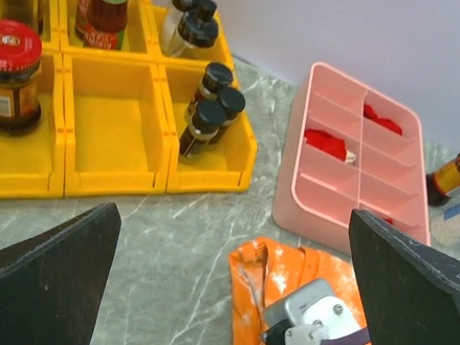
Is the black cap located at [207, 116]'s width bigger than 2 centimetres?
yes

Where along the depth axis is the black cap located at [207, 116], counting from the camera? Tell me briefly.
Maybe 51.7 centimetres.

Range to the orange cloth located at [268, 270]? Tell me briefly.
Approximately 51.4 centimetres.

